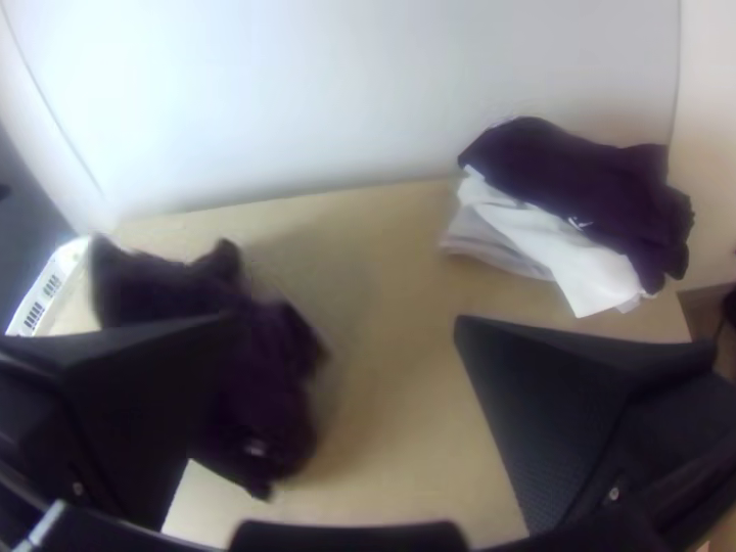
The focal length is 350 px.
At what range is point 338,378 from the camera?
1.286ft

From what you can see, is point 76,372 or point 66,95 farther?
point 66,95

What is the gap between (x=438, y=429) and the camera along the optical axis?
1.067ft

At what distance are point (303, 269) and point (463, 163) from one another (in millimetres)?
279

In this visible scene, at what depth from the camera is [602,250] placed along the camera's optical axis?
31.7cm

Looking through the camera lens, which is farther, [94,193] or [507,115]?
[94,193]

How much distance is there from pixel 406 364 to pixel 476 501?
173 millimetres

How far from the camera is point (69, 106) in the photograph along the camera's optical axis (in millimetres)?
772

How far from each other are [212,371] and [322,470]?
0.963 ft

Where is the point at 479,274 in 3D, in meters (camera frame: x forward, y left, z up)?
(0.432, -0.142, 0.000)

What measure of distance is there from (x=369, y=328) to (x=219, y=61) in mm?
669

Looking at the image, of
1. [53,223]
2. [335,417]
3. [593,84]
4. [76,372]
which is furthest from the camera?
[53,223]

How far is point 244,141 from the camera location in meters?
0.80

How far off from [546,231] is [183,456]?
389 millimetres

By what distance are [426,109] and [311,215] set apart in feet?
1.08

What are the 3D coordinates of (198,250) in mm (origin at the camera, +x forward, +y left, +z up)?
(625, 327, 42)

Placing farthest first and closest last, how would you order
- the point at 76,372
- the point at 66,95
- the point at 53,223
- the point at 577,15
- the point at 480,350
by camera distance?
the point at 53,223 → the point at 66,95 → the point at 577,15 → the point at 480,350 → the point at 76,372

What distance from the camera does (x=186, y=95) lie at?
2.338ft

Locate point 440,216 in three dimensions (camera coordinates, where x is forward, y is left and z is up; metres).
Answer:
(0.519, -0.110, 0.089)

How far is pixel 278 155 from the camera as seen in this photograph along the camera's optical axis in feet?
2.70

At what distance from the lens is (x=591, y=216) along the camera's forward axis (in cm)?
32.4

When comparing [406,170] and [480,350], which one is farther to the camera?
[406,170]

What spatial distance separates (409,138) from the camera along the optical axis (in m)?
0.72
